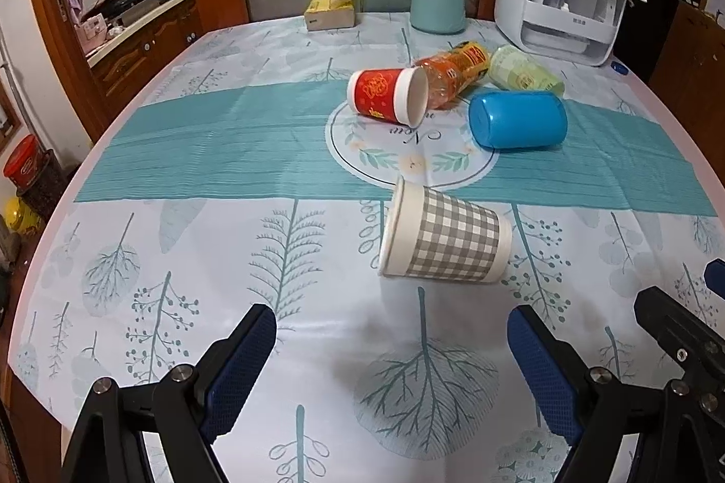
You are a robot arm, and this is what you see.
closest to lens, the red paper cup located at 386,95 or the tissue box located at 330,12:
The red paper cup.
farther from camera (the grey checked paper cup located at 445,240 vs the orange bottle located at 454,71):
The orange bottle.
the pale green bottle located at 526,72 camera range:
359 millimeters.
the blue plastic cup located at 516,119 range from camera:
297 millimeters.
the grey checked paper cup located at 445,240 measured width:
57 millimeters.
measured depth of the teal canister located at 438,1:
486 millimeters.
